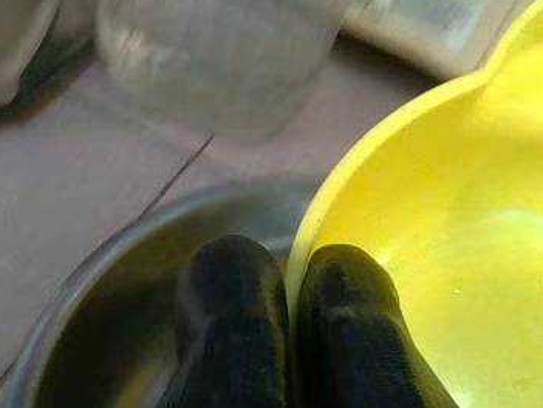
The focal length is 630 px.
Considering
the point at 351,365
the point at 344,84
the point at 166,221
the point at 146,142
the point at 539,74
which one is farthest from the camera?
the point at 344,84

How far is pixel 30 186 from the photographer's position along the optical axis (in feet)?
0.64

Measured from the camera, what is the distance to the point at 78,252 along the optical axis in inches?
7.07

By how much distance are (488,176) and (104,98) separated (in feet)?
0.48

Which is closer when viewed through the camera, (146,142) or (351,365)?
(351,365)

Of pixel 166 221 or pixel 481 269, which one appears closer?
pixel 481 269

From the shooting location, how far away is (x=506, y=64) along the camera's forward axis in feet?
0.41

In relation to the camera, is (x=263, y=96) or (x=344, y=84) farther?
(x=344, y=84)

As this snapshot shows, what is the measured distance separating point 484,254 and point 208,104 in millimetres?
124

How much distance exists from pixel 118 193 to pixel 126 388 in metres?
0.07

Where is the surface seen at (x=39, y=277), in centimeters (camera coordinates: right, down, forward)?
(-6.5, 2.1, 17.1)

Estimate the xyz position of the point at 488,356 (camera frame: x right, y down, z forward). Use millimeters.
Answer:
(46, 33, 134)

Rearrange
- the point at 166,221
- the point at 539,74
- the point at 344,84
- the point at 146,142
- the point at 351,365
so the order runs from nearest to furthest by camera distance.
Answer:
1. the point at 351,365
2. the point at 539,74
3. the point at 166,221
4. the point at 146,142
5. the point at 344,84

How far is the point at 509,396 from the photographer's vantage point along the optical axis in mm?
132

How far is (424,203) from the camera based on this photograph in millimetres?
135

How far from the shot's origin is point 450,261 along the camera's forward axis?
0.14m

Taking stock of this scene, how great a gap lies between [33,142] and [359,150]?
0.460 ft

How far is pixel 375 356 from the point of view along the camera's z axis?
0.07m

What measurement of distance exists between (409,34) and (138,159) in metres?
0.12

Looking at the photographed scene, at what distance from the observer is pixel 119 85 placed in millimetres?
235

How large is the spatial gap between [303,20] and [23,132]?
112 mm

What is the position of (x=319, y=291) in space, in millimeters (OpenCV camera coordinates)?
(6, 12, 85)

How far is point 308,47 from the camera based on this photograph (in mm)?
247
